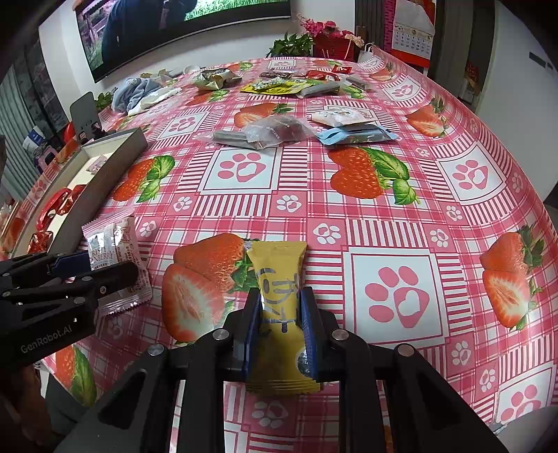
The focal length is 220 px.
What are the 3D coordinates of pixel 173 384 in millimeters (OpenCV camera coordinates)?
(-40, 54, 59)

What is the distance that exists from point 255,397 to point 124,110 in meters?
0.658

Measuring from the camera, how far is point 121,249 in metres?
0.127

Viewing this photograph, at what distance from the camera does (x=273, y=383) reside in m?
0.080

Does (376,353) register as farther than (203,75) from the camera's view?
No

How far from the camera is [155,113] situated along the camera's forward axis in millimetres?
342

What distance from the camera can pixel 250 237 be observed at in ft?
0.512

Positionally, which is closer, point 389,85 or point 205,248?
point 205,248

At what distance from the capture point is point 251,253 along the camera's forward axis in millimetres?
129

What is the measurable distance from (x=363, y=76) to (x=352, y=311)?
20.13 inches

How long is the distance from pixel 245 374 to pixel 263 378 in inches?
0.96

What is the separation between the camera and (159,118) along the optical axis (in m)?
0.313

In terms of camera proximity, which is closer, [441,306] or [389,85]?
[441,306]

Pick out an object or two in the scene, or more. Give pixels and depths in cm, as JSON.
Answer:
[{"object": "yellow packet", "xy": [281, 300], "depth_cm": 10.8}]

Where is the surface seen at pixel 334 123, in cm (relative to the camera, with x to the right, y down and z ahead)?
(5.8, -12.6, 20.8)

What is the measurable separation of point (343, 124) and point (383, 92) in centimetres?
23.4

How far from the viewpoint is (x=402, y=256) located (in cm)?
13.8

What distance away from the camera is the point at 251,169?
197 millimetres
